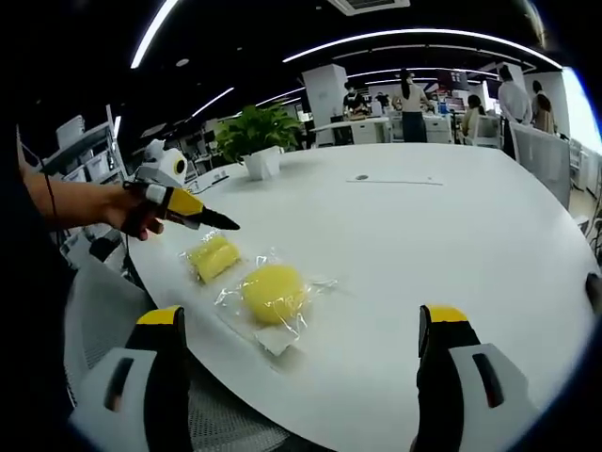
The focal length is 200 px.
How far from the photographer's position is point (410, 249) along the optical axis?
27.1 cm

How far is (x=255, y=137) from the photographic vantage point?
721 millimetres

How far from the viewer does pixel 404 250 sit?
273 millimetres

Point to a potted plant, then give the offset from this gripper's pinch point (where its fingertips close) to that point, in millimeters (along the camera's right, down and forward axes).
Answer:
[259,133], offset (-180, -403, 581)

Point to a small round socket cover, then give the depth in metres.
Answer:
[362, 177], 0.577 metres

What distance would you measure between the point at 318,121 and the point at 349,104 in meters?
1.440

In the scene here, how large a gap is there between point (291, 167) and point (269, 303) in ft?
2.576

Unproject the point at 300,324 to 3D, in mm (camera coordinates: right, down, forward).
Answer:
(-2, 121, 213)

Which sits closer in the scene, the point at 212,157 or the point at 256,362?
the point at 256,362

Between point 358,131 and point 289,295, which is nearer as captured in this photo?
point 289,295

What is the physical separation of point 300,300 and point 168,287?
29.6 cm

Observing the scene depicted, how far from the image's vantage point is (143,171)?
0.724 feet

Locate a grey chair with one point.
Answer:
[103,311]

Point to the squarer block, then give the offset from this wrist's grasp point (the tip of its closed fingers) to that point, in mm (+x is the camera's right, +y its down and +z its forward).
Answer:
[215,256], offset (-166, 6, 200)

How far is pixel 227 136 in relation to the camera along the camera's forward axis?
714 mm

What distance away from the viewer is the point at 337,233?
1.185 ft

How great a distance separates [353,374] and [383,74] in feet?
21.807

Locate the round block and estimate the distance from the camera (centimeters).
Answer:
(273,292), 21.8 centimeters

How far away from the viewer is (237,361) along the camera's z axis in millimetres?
180

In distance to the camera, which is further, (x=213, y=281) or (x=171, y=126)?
(x=171, y=126)

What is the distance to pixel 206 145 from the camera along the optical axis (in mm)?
4976

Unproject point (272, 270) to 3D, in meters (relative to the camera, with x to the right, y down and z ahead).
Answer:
(-0.039, 0.063, 0.251)
